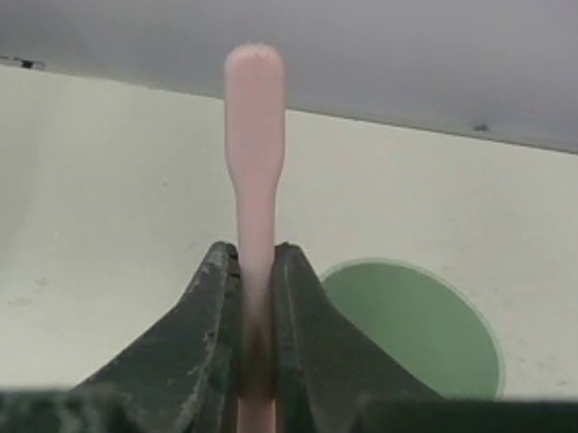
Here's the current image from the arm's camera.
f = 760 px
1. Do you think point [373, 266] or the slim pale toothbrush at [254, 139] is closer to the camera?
Looks like the slim pale toothbrush at [254, 139].
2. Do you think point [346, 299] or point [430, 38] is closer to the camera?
Looks like point [346, 299].
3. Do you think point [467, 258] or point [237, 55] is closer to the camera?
Looks like point [237, 55].
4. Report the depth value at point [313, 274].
Depth: 126 mm.
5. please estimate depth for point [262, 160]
124 mm or so.
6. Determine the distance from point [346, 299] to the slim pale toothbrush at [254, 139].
Roughly 223 mm.
